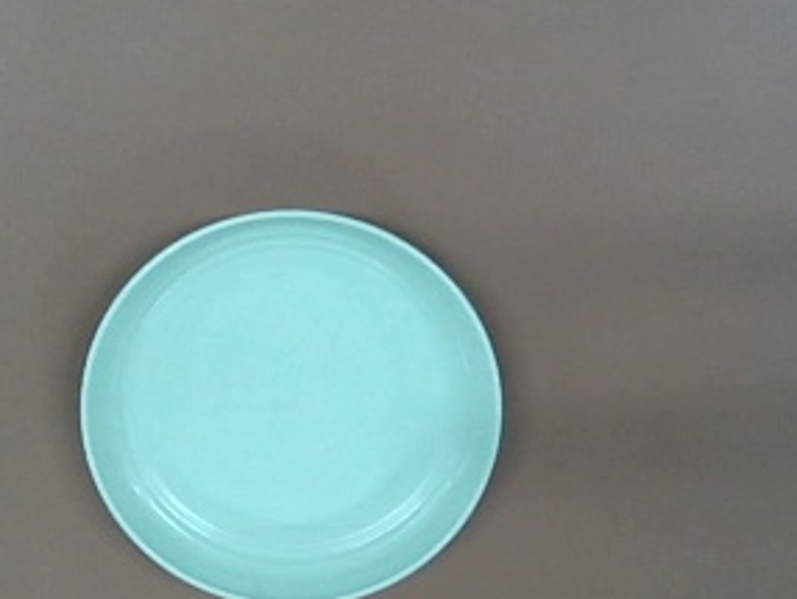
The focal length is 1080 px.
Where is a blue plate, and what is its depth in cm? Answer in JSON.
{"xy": [291, 377], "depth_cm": 52.6}
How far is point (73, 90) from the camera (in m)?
0.488
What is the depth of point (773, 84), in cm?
49.8
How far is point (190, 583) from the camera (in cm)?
55.8
